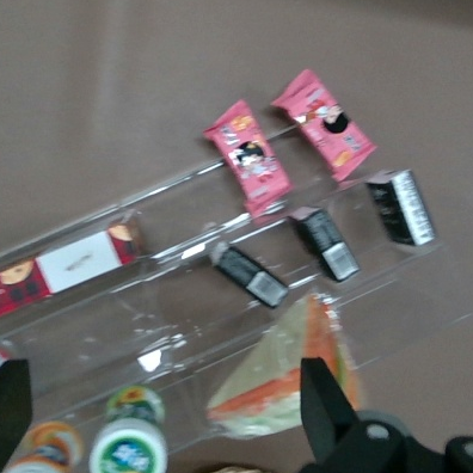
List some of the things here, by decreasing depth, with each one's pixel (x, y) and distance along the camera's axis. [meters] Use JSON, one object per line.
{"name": "pink snack packet", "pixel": [306, 99], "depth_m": 0.513}
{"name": "pink snack packet", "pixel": [239, 137], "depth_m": 0.510}
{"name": "small black box", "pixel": [405, 217], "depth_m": 0.448}
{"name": "small black box", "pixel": [318, 232], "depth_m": 0.441}
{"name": "small black box", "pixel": [232, 262], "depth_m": 0.438}

